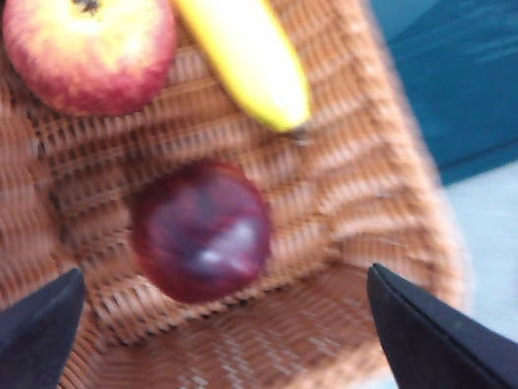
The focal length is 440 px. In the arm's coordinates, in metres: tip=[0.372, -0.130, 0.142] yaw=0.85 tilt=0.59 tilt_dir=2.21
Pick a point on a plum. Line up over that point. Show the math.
Plum: at (200, 231)
Going straight down, the gripper lands at: (213, 276)
Error right in the image ≈ -0.005 m
Error up in the image ≈ 0.017 m
Image right, in the arm's axes = (cos(yaw), sin(yaw)) = (cos(0.85), sin(0.85)) = (0.660, 0.751)
Image up, in the arm's axes = (-sin(yaw), cos(yaw)) = (-0.751, 0.660)
Move = error right × image right + error up × image up = -0.005 × (0.660, 0.751) + 0.017 × (-0.751, 0.660) = (-0.016, 0.007) m
New position = tip + move = (0.372, -0.130) + (-0.016, 0.007) = (0.356, -0.123) m
Distance to move = √((-0.016)² + 0.007²) = 0.017 m
Lined up before the move (within 0.02 m)? 0.017 < 0.02, so yes
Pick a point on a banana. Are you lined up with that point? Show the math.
Banana: at (226, 24)
Going straight down, the gripper lands at: (213, 276)
Error right in the image ≈ 0.007 m
Error up in the image ≈ 0.114 m
Image right, in the arm's axes = (cos(yaw), sin(yaw)) = (cos(0.85), sin(0.85)) = (0.660, 0.751)
Image up, in the arm's axes = (-sin(yaw), cos(yaw)) = (-0.751, 0.660)
Move = error right × image right + error up × image up = 0.007 × (0.660, 0.751) + 0.114 × (-0.751, 0.660) = (-0.081, 0.080) m
New position = tip + move = (0.372, -0.130) + (-0.081, 0.080) = (0.291, -0.050) m
Distance to move = √((-0.081)² + 0.080²) = 0.114 m
Lined up (within 0.02 m)? 0.114 ≥ 0.02, so no
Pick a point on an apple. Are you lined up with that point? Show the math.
Apple: at (88, 28)
Going straight down, the gripper lands at: (213, 276)
Error right in the image ≈ -0.049 m
Error up in the image ≈ 0.092 m
Image right, in the arm's axes = (cos(yaw), sin(yaw)) = (cos(0.85), sin(0.85)) = (0.660, 0.751)
Image up, in the arm's axes = (-sin(yaw), cos(yaw)) = (-0.751, 0.660)
Move = error right × image right + error up × image up = -0.049 × (0.660, 0.751) + 0.092 × (-0.751, 0.660) = (-0.101, 0.024) m
New position = tip + move = (0.372, -0.130) + (-0.101, 0.024) = (0.271, -0.106) m
Distance to move = √((-0.101)² + 0.024²) = 0.104 m
Lined up (within 0.02 m)? 0.104 ≥ 0.02, so no
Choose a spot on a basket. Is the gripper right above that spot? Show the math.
Basket: at (368, 171)
Going straight down, the gripper lands at: (213, 276)
Error right in the image ≈ 0.077 m
Error up in the image ≈ 0.047 m
Image right, in the arm's axes = (cos(yaw), sin(yaw)) = (cos(0.85), sin(0.85)) = (0.660, 0.751)
Image up, in the arm's axes = (-sin(yaw), cos(yaw)) = (-0.751, 0.660)
Move = error right × image right + error up × image up = 0.077 × (0.660, 0.751) + 0.047 × (-0.751, 0.660) = (0.016, 0.089) m
New position = tip + move = (0.372, -0.130) + (0.016, 0.089) = (0.388, -0.041) m
Distance to move = √(0.016² + 0.089²) = 0.090 m
Lined up (within 0.02 m)? 0.090 ≥ 0.02, so no
